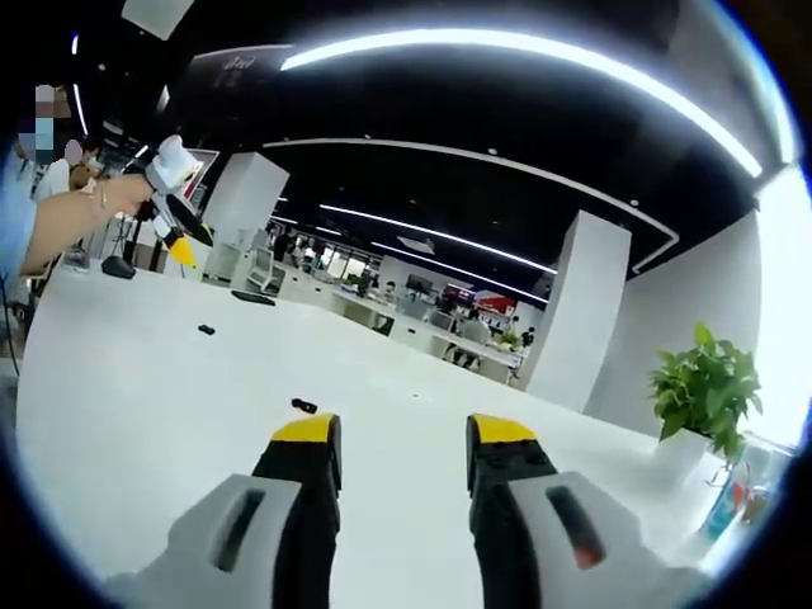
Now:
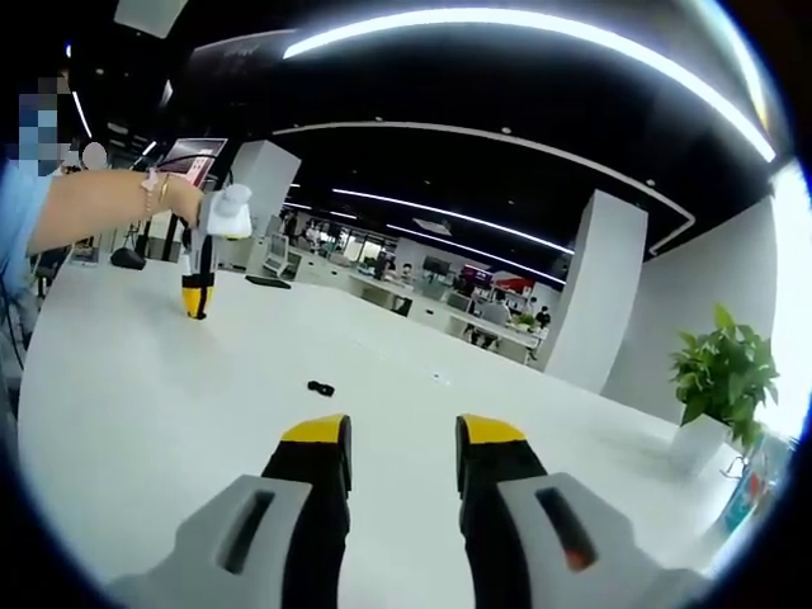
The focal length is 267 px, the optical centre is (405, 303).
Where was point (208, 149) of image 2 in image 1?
[200, 160]
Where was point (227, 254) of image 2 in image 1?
[212, 265]
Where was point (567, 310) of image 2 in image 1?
[549, 329]
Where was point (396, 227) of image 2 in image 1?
[380, 245]
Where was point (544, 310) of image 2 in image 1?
[531, 330]
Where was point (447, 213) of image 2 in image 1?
[431, 232]
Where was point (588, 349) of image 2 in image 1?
[570, 367]
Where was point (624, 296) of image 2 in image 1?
[607, 314]
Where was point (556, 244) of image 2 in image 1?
[539, 263]
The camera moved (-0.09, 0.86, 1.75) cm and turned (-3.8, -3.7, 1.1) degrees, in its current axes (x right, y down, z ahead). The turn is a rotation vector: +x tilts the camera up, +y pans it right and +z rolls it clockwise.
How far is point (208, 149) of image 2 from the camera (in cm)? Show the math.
Same point in image 1: (200, 160)
Lens distortion: too large to triangulate
Depth: about 63.9 cm
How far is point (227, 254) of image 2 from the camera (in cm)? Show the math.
Same point in image 1: (212, 265)
Lens distortion: too large to triangulate
Depth: about 365.4 cm
